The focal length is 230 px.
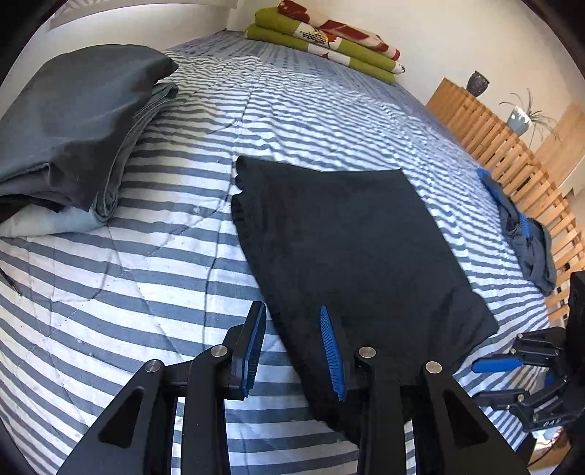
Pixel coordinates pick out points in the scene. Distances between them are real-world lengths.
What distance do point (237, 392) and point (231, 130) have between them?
10.58 inches

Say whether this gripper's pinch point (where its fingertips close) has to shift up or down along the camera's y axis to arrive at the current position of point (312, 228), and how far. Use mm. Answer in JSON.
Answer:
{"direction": "up", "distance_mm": 53}

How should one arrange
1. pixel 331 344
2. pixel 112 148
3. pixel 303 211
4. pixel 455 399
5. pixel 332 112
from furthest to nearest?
pixel 332 112, pixel 303 211, pixel 112 148, pixel 331 344, pixel 455 399

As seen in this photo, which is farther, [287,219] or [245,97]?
[245,97]

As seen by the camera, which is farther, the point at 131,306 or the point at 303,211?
the point at 303,211

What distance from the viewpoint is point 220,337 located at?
0.13 metres

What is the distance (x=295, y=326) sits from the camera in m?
0.14

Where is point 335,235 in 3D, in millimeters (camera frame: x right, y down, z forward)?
(35, -12, 189)

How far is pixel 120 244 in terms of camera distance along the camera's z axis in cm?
13.7

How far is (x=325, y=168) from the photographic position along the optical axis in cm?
24.8

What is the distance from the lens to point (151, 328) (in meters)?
0.12

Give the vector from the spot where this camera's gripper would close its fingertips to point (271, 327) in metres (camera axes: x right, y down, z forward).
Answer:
(-0.014, 0.016, 0.014)

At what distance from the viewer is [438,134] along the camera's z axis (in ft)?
1.99

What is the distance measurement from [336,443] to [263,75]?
1.928ft

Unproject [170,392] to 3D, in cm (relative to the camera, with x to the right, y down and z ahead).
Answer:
(-4.4, 5.1, 6.1)

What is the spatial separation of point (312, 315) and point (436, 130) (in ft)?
3.03

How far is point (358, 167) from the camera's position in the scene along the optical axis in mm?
276

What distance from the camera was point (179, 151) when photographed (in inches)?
7.80

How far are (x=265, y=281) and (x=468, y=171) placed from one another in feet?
2.31

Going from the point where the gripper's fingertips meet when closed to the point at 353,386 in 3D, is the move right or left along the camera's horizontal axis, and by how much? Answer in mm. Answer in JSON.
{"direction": "right", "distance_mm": 20}

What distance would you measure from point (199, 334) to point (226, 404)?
48 millimetres

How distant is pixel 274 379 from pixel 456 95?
1.48 metres

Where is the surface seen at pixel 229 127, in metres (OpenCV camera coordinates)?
(-0.078, -0.150, 0.244)

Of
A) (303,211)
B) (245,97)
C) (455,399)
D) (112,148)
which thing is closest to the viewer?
(455,399)

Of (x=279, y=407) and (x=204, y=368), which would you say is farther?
(x=279, y=407)

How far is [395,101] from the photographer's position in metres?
0.70

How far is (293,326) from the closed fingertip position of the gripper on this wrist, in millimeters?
19
